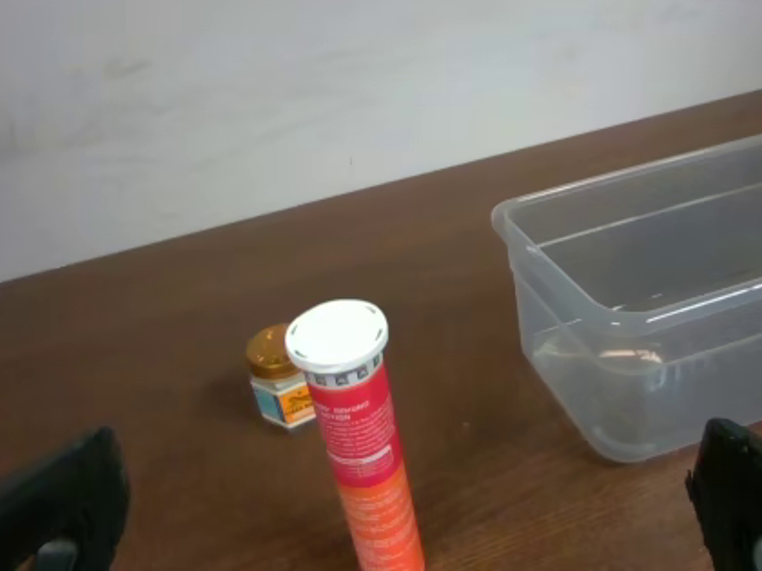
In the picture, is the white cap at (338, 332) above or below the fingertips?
Above

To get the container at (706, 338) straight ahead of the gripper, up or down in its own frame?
Down

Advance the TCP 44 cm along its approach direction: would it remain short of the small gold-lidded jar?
Nope

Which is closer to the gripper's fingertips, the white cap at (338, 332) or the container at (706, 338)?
The white cap

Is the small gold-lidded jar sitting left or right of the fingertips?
Left

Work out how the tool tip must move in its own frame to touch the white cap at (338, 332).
2.3 cm to the left, 3.3 cm down, 8.3 cm forward

